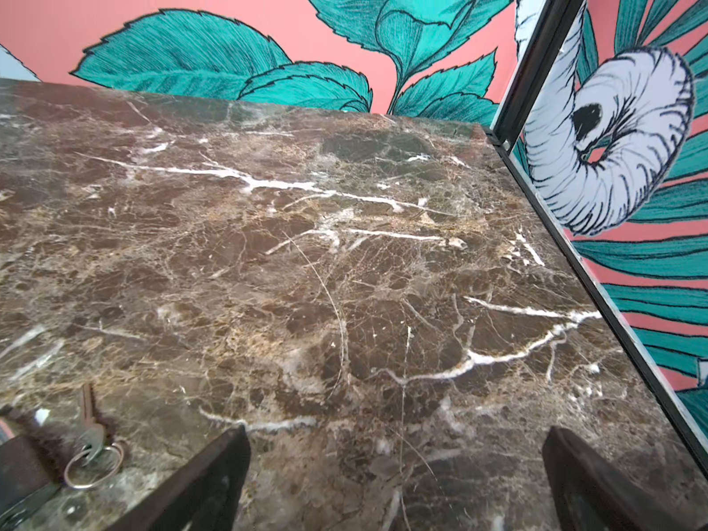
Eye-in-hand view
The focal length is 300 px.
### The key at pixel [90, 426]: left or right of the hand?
Should be left.

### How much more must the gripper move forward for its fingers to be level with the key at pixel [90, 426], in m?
It's 0.038 meters.

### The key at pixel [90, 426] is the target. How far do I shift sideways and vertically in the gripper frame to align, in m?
It's 0.146 meters to the left and 0.038 meters down in the gripper's frame.

